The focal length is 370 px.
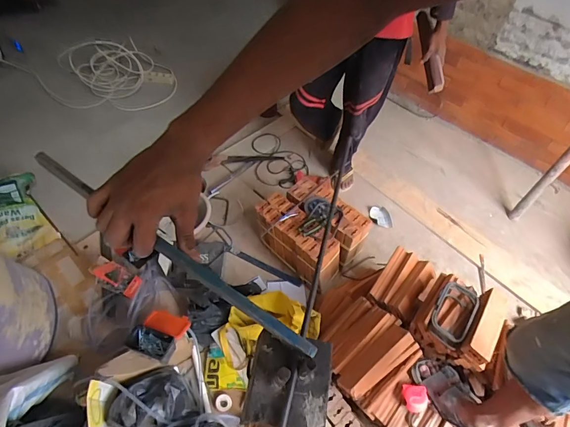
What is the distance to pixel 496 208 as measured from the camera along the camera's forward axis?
69.49 inches

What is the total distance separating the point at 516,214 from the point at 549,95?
0.572 metres

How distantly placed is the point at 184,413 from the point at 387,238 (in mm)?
1064

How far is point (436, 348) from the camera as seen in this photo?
44.86 inches

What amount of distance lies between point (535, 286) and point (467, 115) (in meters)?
0.963

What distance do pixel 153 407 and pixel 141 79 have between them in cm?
182.6

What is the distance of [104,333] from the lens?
126.8 centimetres

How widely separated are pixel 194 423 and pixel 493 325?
0.886 metres

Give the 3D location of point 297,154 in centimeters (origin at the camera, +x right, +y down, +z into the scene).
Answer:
(6.3, -30.6, 191.0)

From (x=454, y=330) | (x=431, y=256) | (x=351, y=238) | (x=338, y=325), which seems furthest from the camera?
(x=431, y=256)

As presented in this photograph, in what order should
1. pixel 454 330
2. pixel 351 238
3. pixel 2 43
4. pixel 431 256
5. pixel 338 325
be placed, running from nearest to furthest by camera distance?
pixel 454 330, pixel 338 325, pixel 351 238, pixel 431 256, pixel 2 43

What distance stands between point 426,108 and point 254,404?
208.7cm

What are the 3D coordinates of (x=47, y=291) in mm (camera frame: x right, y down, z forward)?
(-824, 270, 1278)

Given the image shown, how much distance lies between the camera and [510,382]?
87.5 cm

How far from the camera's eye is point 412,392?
1.031m

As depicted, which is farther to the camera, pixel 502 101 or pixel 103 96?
pixel 103 96

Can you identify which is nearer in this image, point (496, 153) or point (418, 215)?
point (418, 215)

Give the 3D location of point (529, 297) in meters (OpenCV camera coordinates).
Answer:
(0.987, 0.341, 1.491)

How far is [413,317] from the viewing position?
111.2cm

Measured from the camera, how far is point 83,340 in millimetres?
1285

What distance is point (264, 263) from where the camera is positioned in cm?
152.9

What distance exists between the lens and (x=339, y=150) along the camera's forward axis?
169.3 cm
